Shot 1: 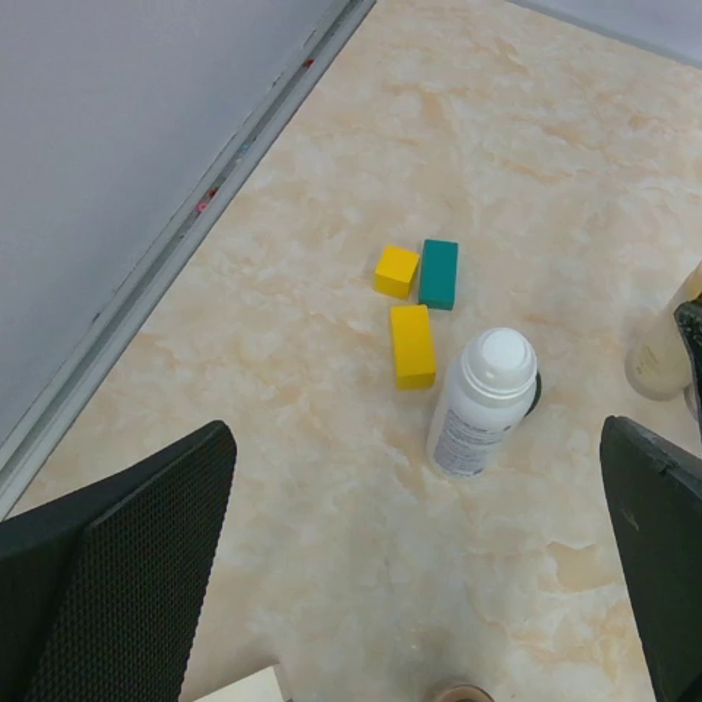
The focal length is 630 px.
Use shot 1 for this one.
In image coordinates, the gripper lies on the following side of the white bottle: left.
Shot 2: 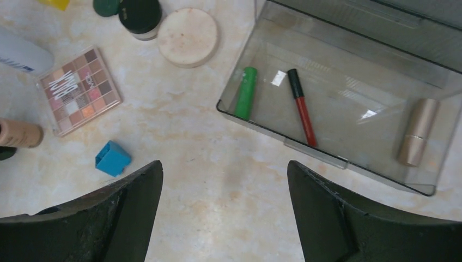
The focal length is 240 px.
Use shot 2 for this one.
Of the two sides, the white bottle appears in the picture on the left.
